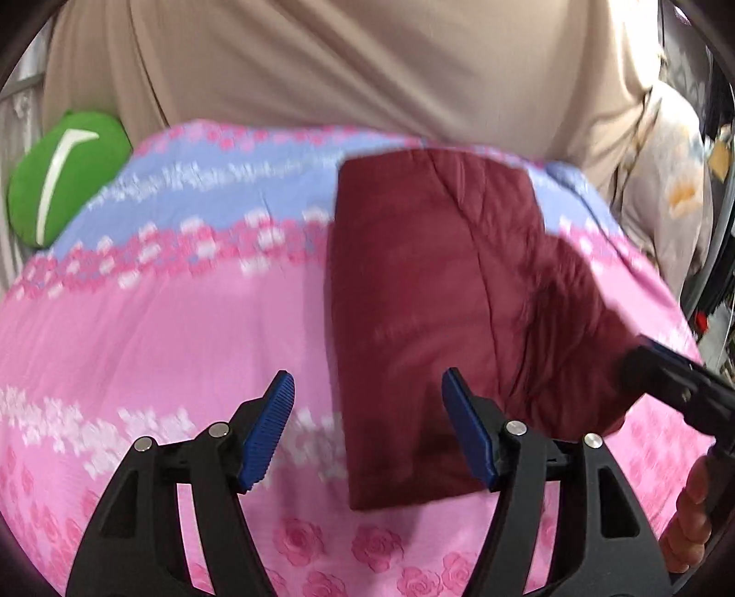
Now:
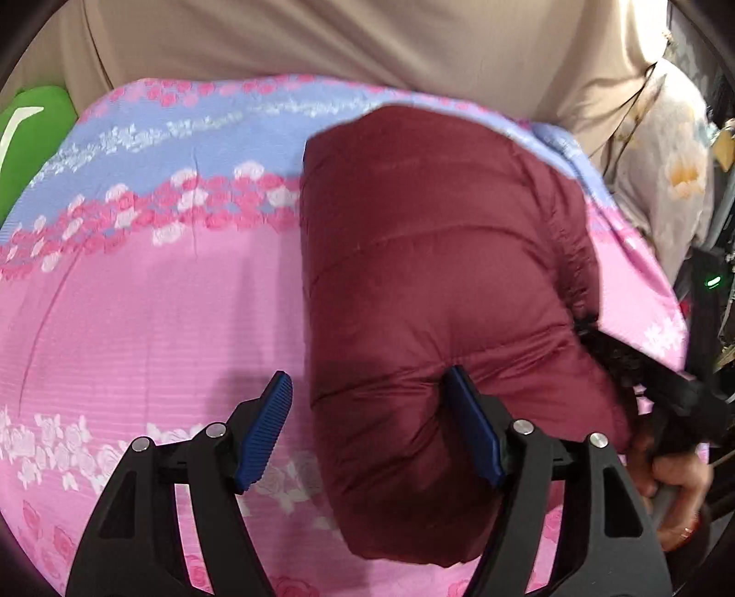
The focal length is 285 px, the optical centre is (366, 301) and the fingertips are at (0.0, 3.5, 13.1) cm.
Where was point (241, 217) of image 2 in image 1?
[318, 255]
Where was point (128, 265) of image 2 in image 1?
[217, 289]
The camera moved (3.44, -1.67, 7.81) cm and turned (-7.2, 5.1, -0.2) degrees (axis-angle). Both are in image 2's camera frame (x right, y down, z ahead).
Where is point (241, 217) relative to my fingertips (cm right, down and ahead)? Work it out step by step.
In image 1: (318, 255)
Lens distortion: too large to triangulate
Estimated depth ≈ 25.6 cm
Right of the camera ≈ -12.4 cm
Down from the camera ≈ -8.4 cm
From the fingertips = (right, down, depth) − fingertips = (-12.4, -8.4, 25.6) − (0.0, 3.5, 13.1) = (-12.4, -11.9, 12.5) cm
Between the fingers? no
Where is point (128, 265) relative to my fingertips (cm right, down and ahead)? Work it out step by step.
In image 1: (217, 289)
Lens distortion: too large to triangulate
Estimated depth ≈ 20.0 cm
Right of the camera ≈ -22.8 cm
Down from the camera ≈ -3.4 cm
From the fingertips = (right, down, depth) − fingertips = (-22.8, -3.4, 20.0) − (0.0, 3.5, 13.1) = (-22.8, -6.9, 6.9) cm
Between the fingers? no
